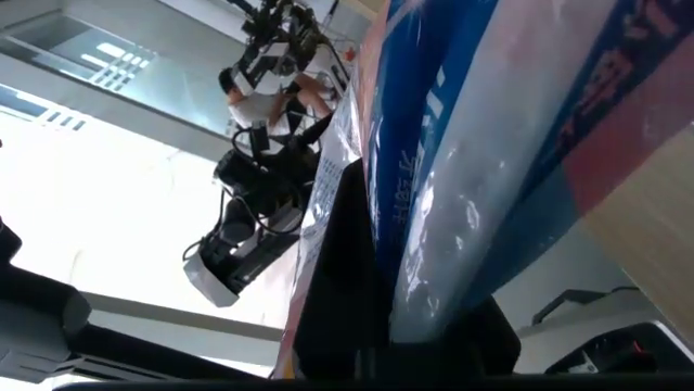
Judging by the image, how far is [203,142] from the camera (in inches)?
137.23

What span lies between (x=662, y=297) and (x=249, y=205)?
0.560 metres

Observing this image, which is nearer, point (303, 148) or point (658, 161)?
point (658, 161)

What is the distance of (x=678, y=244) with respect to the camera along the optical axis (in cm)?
33.8

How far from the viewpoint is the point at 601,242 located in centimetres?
39.4

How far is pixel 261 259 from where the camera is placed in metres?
0.683

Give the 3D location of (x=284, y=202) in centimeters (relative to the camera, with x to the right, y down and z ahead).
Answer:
(-11.1, 1.8, 63.6)

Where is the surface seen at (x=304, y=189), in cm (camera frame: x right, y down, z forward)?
(-7.5, -0.6, 63.0)

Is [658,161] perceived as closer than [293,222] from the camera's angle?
Yes

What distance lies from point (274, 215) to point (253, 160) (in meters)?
0.106

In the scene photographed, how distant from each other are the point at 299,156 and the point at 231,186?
0.130 meters

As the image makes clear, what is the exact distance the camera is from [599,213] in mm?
405

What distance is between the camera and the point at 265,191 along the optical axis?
0.628m

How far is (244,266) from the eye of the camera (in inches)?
27.20

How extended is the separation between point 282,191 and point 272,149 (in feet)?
0.263

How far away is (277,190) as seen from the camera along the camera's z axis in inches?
24.76

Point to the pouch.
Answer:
[488, 162]
